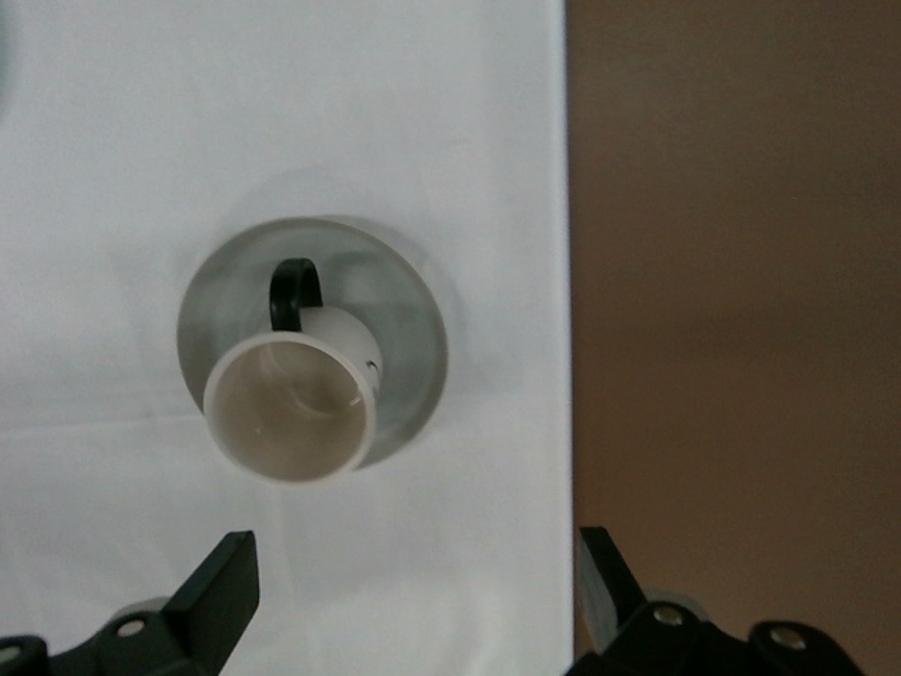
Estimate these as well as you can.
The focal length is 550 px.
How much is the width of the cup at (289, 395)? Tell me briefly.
The width of the cup at (289, 395) is 0.089 metres.
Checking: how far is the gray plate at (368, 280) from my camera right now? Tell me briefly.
The camera is separated from the gray plate at (368, 280) by 0.359 metres.
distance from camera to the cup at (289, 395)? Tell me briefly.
The cup at (289, 395) lies at roughly 0.375 metres from the camera.
